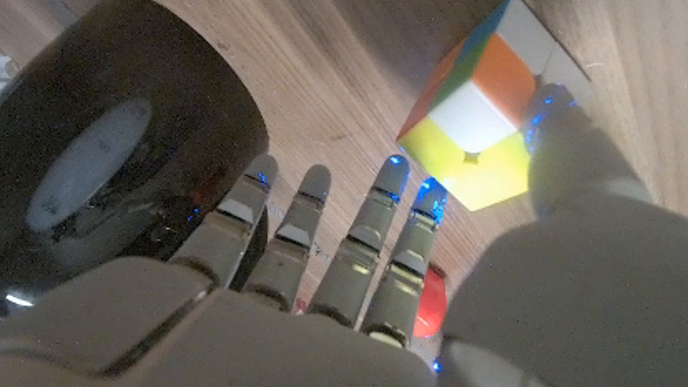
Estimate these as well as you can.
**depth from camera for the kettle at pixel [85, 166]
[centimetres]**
22.0 centimetres

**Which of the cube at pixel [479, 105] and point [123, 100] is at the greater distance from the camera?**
Point [123, 100]

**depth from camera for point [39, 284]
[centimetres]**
22.1 centimetres

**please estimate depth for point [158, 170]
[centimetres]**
24.4 centimetres

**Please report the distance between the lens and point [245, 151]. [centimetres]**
30.1 centimetres

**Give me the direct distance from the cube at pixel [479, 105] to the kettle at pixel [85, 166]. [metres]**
0.215 metres

